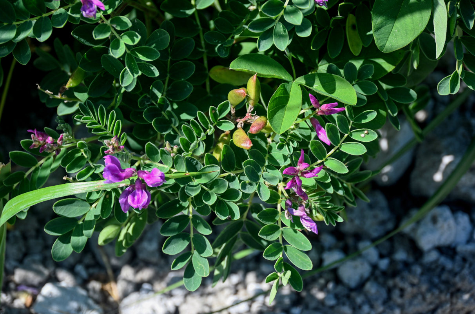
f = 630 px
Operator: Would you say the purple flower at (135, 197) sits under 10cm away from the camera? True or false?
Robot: false
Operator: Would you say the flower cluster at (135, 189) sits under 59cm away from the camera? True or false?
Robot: true
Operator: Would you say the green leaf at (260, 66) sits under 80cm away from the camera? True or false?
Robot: true
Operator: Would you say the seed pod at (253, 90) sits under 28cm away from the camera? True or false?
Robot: false
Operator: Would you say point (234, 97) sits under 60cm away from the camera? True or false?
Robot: true
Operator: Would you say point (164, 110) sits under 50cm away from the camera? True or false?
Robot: true
